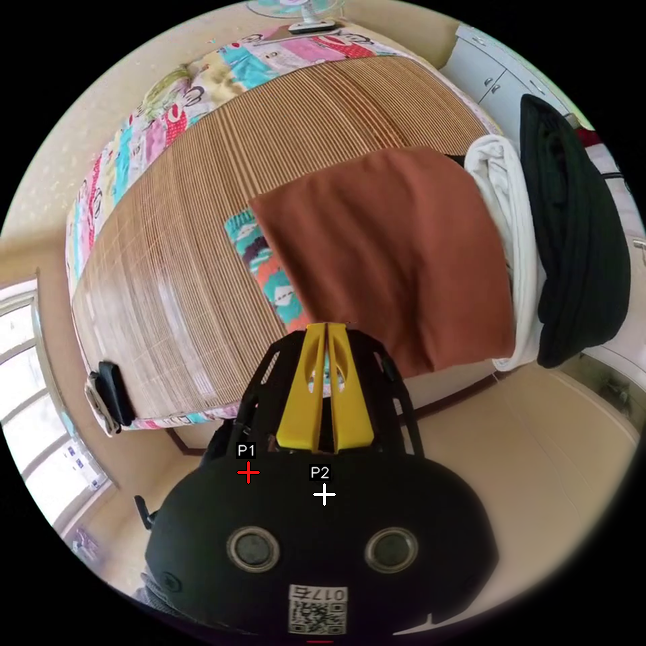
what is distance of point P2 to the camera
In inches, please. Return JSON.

{"estimate_in": 1.5}

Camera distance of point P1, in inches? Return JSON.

{"estimate_in": 1.7}

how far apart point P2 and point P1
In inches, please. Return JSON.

{"estimate_in": 0.9}

